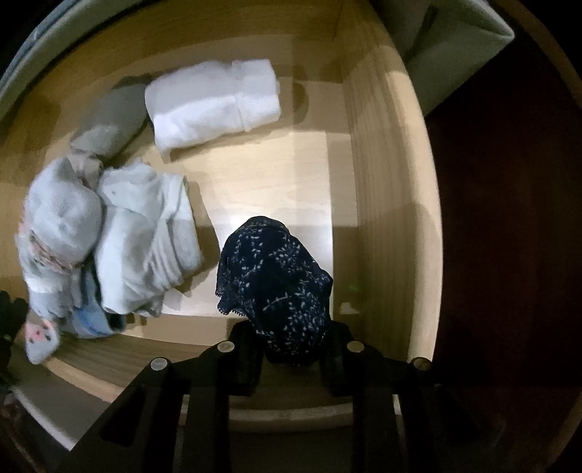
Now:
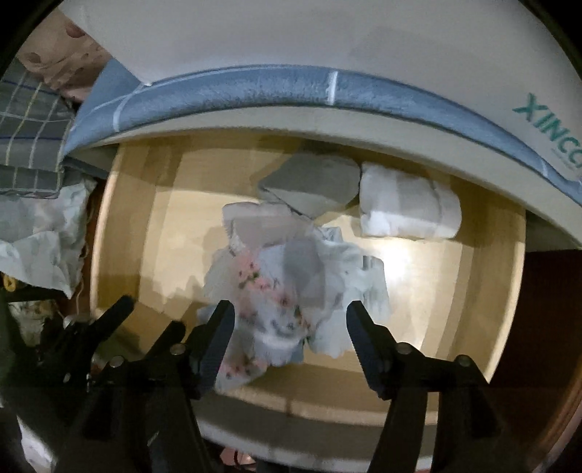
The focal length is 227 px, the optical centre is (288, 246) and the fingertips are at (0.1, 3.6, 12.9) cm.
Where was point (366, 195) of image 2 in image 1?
[148, 105]
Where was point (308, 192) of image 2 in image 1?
[90, 128]
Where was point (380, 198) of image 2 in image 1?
[157, 100]
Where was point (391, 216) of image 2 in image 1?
[172, 113]
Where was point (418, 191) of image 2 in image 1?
[199, 72]
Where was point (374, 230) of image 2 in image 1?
[165, 141]
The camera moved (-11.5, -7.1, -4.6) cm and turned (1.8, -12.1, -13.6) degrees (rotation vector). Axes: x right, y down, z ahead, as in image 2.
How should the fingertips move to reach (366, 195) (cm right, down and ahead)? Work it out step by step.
Match in image 1: (148, 105)
Lens distortion: too large to triangulate
Depth by eye ≈ 18.0 cm
Right of the camera ≈ 6.6 cm
Down from the camera ≈ -4.2 cm
Offset = (right, down, depth) - fingertips = (6.6, -4.2, 18.0) - (0.1, 3.6, 12.9) = (6.5, -7.8, 5.1) cm
If I closed now, would that point be between the fingertips? no
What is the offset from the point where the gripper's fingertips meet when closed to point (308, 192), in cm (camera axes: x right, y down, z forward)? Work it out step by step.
Match in image 1: (90, 128)
Lens distortion: too large to triangulate
Depth by eye ≈ 19.2 cm
Right of the camera ≈ 1.8 cm
Down from the camera ≈ -4.7 cm
Offset = (right, down, depth) - fingertips = (1.8, -4.7, 19.2) - (0.1, 3.6, 12.9) = (1.7, -8.3, 6.3) cm
If I closed now, would that point be between the fingertips? no
